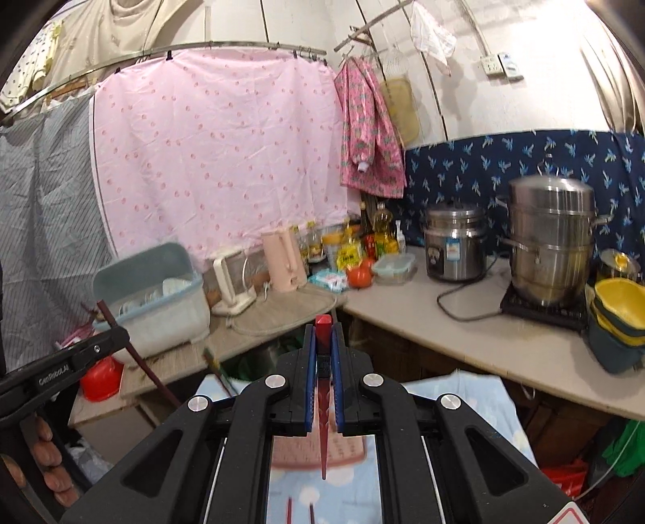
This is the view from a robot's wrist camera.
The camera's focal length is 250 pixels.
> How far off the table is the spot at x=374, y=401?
Its height is 33.7 centimeters.
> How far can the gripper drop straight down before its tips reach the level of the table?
The tips are 32.2 centimeters up.
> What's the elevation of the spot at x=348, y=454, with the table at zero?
Its height is 0.0 centimeters.
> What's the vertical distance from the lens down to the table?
It's 40.1 centimeters up.
